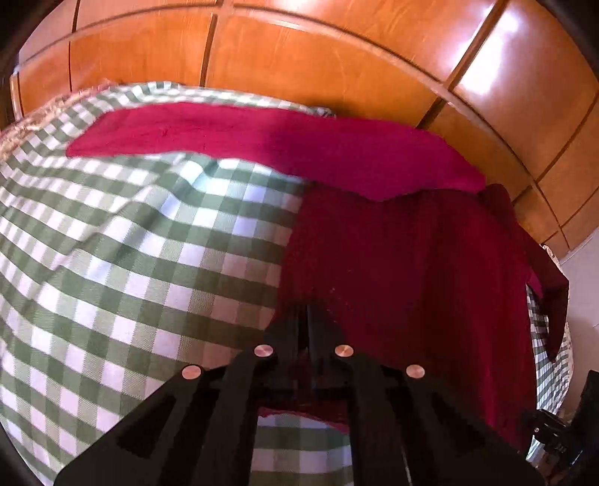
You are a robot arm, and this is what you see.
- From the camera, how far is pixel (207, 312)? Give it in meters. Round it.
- 0.11 m.
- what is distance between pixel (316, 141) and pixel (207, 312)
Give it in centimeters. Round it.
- 16 cm.
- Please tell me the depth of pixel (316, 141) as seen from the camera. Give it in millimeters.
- 187 mm.
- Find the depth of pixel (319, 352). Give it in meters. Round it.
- 0.08 m.
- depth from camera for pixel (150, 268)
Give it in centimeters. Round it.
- 11 cm.
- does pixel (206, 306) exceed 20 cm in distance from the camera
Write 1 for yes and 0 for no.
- 0
